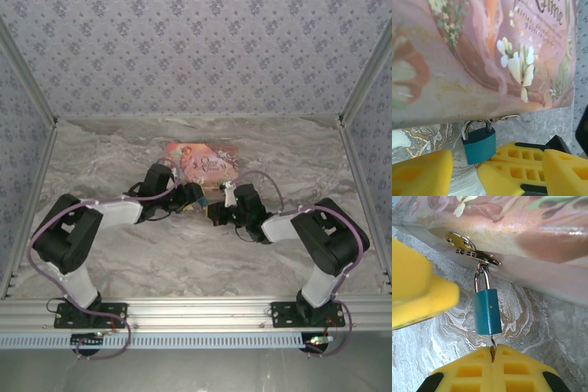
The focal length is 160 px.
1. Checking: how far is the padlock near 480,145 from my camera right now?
11.2 cm
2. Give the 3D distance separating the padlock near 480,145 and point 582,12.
70.1 cm
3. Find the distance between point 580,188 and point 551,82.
8.0 cm
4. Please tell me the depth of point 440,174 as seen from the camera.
7.5 cm
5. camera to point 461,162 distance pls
16.9 cm
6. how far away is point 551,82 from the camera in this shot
11.9 cm
